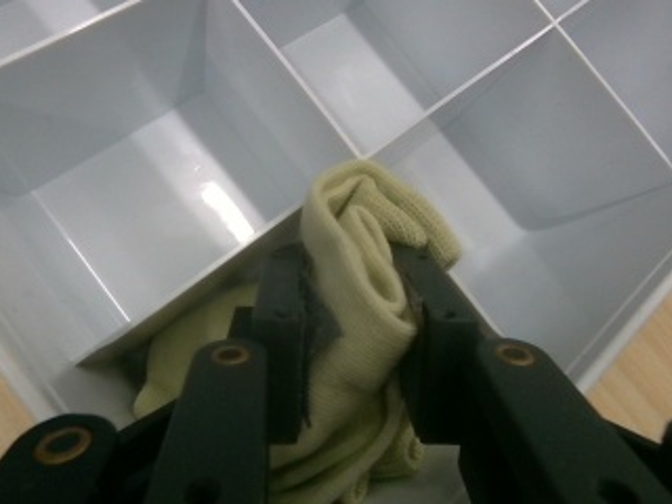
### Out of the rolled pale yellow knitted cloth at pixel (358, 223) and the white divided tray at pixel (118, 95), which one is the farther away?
The white divided tray

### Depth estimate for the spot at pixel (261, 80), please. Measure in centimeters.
12.8 cm

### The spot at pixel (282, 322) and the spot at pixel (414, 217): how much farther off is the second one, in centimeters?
3.2 cm

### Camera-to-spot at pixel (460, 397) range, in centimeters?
7.6 cm

